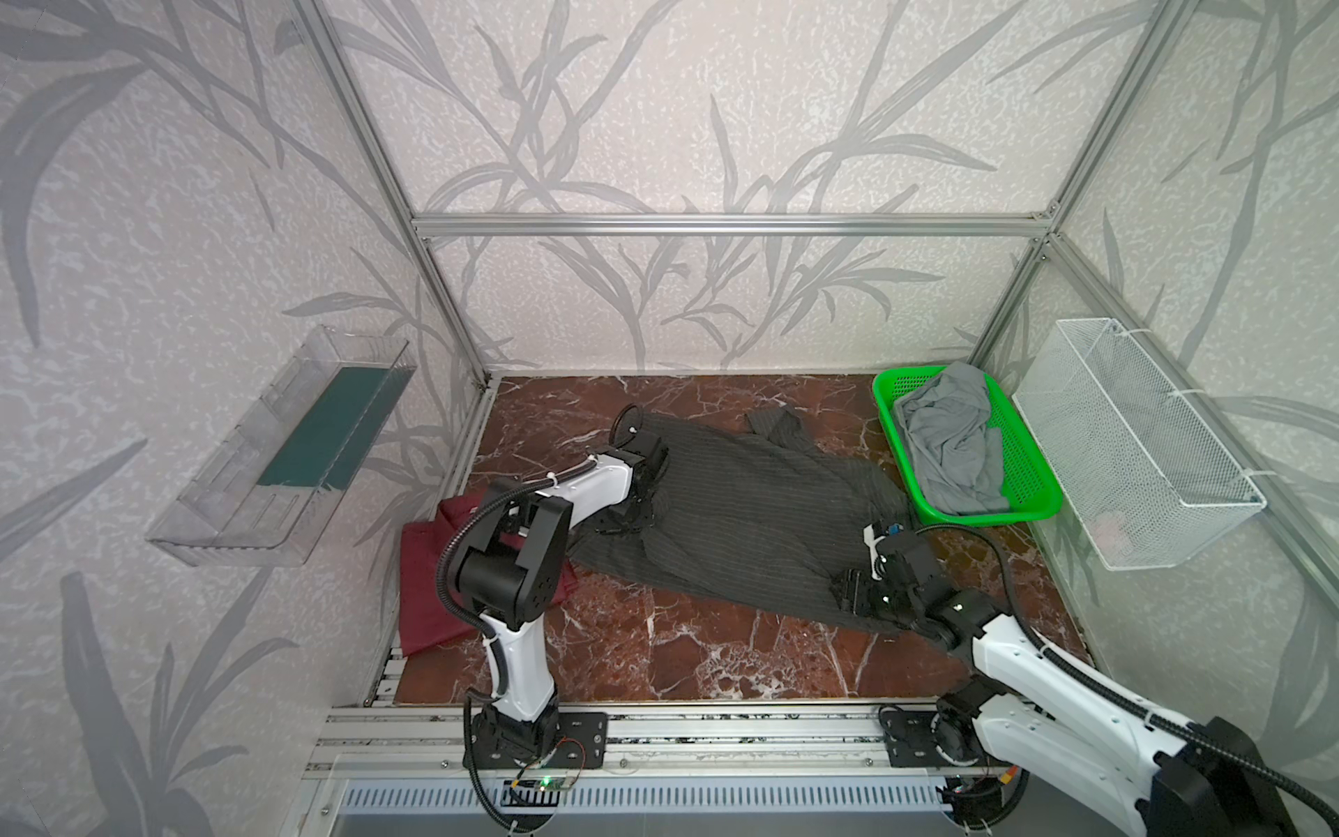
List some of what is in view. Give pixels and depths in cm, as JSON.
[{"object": "green plastic basket", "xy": [1033, 489], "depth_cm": 97.1}, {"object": "aluminium base rail", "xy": [340, 741], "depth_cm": 77.1}, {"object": "aluminium cage frame", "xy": [423, 229], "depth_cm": 96.4}]
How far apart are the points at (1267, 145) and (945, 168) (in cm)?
40.4
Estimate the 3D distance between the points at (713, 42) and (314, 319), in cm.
72.5
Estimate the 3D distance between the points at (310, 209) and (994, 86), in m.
1.07
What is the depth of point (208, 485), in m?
0.59
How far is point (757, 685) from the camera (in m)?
0.81
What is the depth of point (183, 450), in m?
0.57
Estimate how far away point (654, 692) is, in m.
0.81
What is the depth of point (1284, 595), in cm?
60.8
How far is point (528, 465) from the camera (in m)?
1.08
